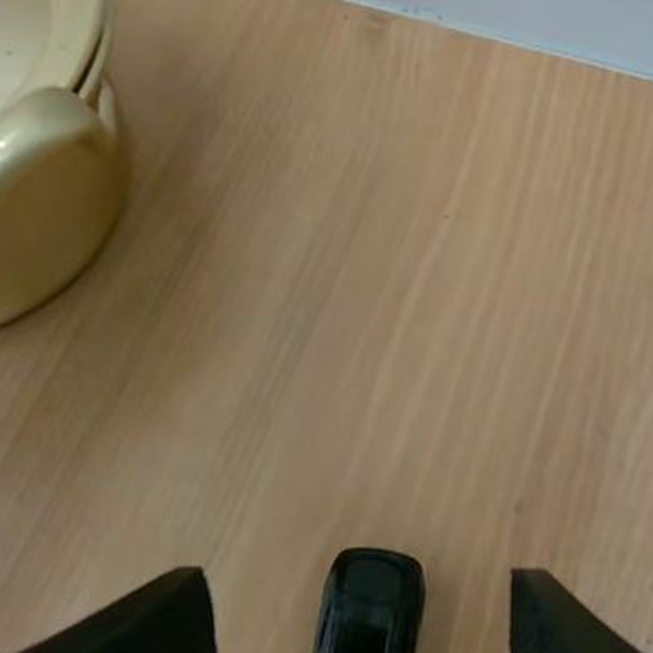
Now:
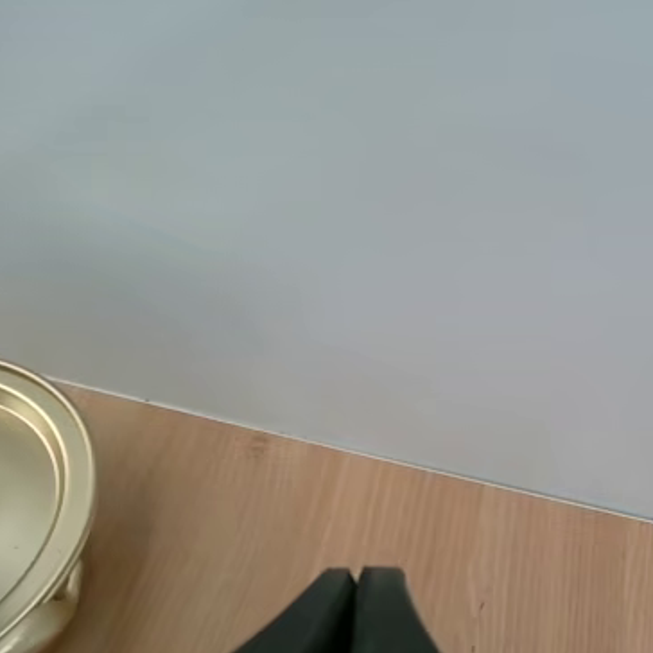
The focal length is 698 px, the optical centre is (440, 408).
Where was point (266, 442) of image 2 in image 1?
[385, 23]
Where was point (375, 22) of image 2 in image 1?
out of view
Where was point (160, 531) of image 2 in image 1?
[249, 128]
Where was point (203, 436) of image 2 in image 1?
[300, 12]
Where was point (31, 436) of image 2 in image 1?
out of view
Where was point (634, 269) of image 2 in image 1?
out of view
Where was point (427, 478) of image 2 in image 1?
[611, 77]
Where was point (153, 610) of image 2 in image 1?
[244, 223]
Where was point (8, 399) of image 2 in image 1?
out of view
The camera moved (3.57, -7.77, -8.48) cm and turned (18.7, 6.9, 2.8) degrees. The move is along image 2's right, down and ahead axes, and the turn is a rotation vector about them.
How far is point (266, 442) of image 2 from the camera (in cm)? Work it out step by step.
Same point in image 1: (385, 23)
Lens distortion: small
With the camera's turn undone = (385, 23) rotated by (-18.7, -6.9, -2.8) degrees = (298, 284)
Disparity in y = 284 - 442 = -158 px
Pixels from centre = 284 - 408 = -124 px
Depth = (focal length * move down - pixels from centre * move ahead) / disparity = (698 * (-7.77) - (-124) * (-8.48)) / (-158) = (-5423.46 - 1051.52) / (-158) = -6474.98 / (-158) = 41.0 cm
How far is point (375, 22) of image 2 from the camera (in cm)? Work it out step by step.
Same point in image 1: out of view, so can't triangulate
Estimated depth ~ 22.2 cm
